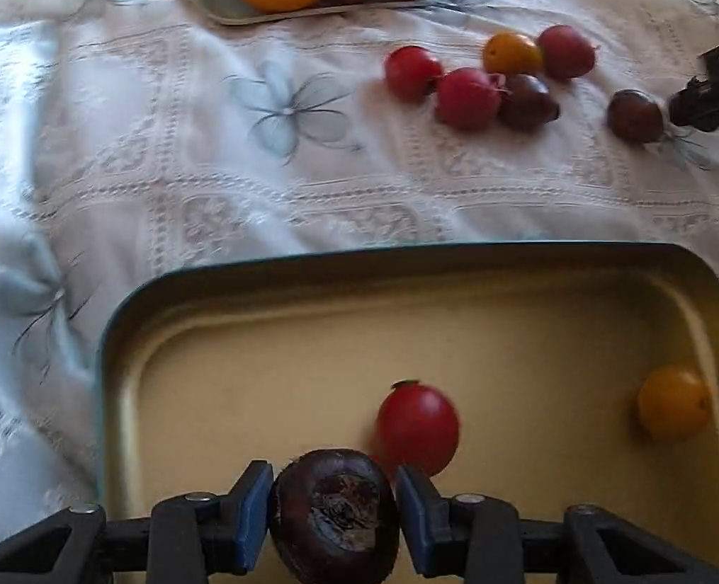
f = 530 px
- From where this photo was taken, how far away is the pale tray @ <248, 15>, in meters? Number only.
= 0.322
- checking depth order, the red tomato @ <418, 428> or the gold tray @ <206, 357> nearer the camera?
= red tomato
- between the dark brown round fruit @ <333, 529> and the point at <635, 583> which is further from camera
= dark brown round fruit @ <333, 529>
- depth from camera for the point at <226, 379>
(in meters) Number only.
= 0.214
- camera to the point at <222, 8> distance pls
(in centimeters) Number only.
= 32.1
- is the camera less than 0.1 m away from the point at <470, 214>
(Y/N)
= N
